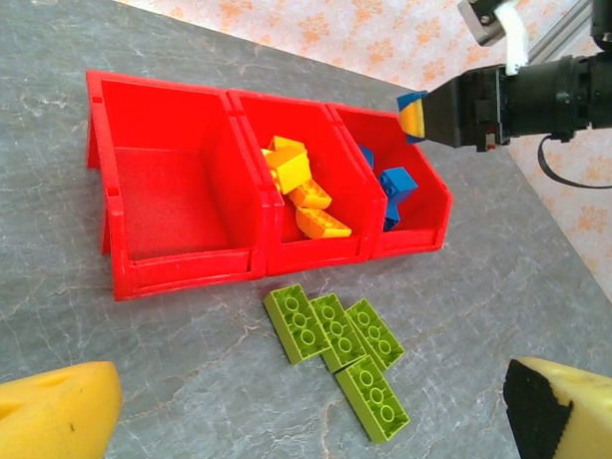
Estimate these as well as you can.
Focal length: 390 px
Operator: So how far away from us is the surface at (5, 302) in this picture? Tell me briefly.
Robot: Looks like 265 mm.
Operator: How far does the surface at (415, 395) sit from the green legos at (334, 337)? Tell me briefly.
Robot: ~103 mm
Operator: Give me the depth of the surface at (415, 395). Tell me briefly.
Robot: Depth: 374 mm.
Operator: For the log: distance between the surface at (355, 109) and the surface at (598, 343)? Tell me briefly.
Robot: Somewhere around 493 mm.
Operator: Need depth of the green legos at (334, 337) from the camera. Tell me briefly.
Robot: About 353 mm from the camera.
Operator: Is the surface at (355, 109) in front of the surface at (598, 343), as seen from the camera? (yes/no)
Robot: Yes.
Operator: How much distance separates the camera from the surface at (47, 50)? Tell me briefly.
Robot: It's 412 mm away.
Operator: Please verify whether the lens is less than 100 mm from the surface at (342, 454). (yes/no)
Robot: No.
